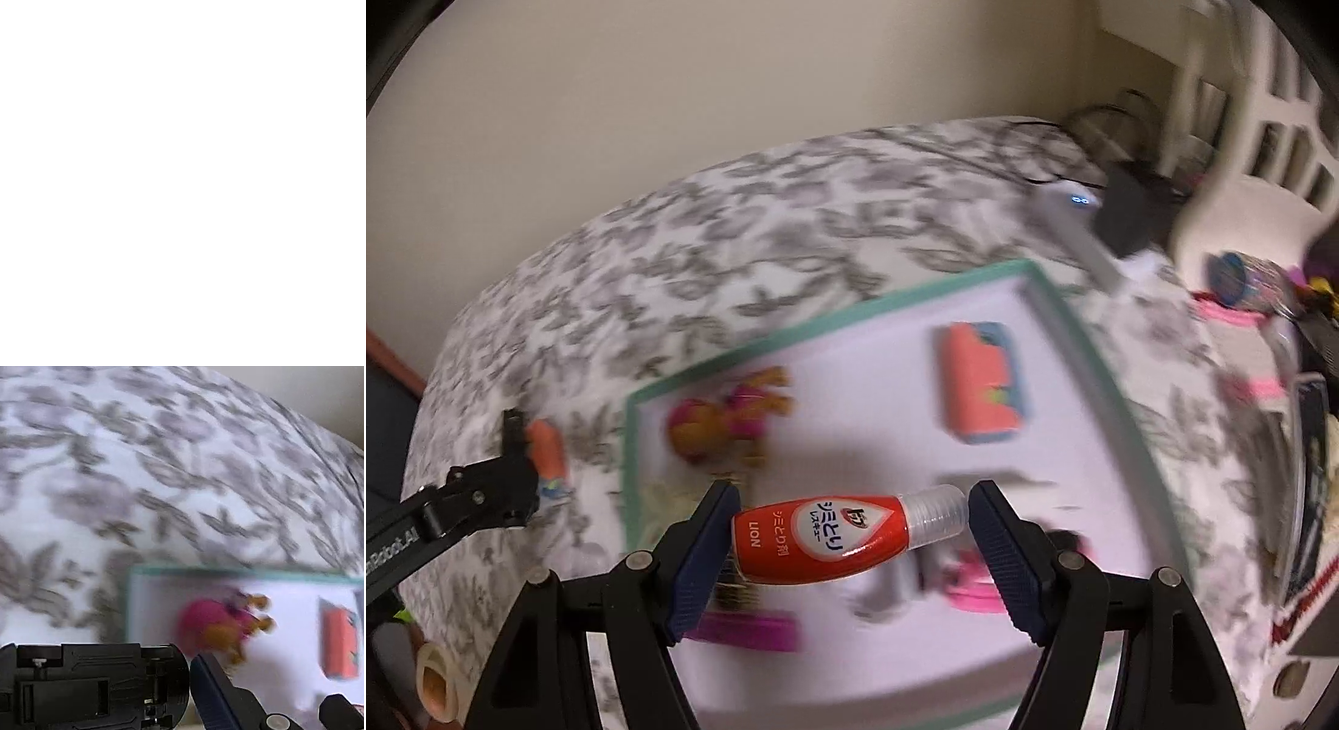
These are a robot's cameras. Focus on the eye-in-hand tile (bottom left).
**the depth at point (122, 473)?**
28.6 cm

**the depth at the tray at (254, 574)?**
26.6 cm

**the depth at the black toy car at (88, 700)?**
8.6 cm

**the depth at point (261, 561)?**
31.2 cm

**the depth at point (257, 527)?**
32.7 cm

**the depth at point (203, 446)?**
34.8 cm

